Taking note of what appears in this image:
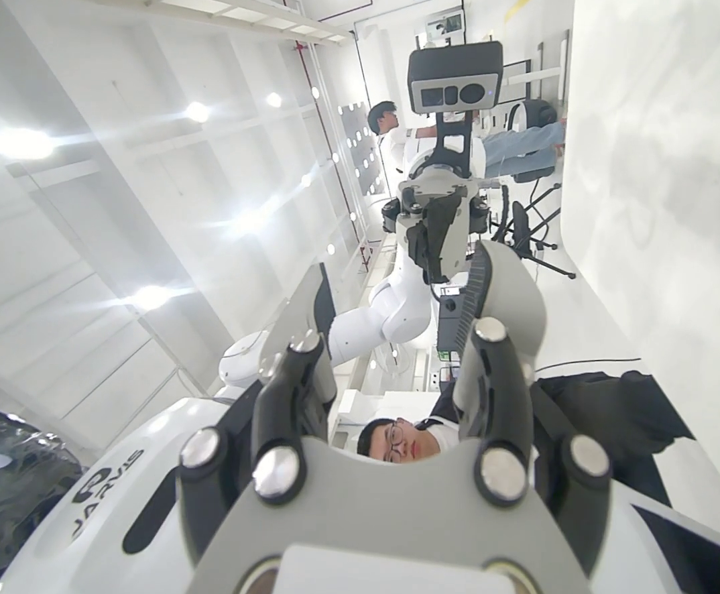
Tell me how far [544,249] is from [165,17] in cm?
581.2

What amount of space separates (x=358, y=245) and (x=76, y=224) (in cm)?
485.7

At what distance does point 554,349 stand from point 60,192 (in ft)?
18.566

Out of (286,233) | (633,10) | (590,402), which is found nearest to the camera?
(633,10)

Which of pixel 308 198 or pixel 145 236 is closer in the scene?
pixel 145 236

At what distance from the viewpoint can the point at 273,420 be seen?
0.076 m

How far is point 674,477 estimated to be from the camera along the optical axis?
3.821ft

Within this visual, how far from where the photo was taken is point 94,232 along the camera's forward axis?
392.9 cm

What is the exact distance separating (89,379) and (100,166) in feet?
8.356

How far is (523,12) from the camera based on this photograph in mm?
2534

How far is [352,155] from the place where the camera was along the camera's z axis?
6789 mm

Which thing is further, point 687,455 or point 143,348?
point 143,348

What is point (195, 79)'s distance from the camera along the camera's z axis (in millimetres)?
4349

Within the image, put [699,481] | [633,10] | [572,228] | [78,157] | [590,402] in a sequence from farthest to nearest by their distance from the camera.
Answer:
[78,157], [699,481], [590,402], [572,228], [633,10]

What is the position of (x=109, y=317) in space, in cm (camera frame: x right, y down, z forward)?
(-307.0, 20.0, 420.5)

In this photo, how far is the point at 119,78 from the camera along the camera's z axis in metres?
3.742

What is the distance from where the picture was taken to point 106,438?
14.264 feet

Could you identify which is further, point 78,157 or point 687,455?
point 78,157

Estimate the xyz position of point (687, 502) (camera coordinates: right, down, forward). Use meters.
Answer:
(1.257, 0.780, 1.101)

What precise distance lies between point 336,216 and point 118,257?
12.933ft

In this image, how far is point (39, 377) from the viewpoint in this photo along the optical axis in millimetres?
3813

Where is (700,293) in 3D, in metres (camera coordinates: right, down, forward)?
(0.239, -0.002, 0.183)

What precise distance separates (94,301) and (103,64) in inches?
111.03
